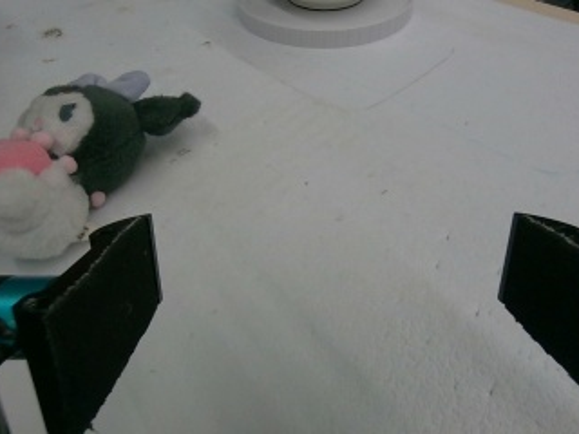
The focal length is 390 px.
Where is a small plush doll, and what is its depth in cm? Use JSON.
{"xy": [89, 118], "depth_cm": 19.7}
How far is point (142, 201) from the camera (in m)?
0.223
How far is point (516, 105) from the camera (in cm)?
26.2
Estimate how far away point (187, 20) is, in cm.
37.4
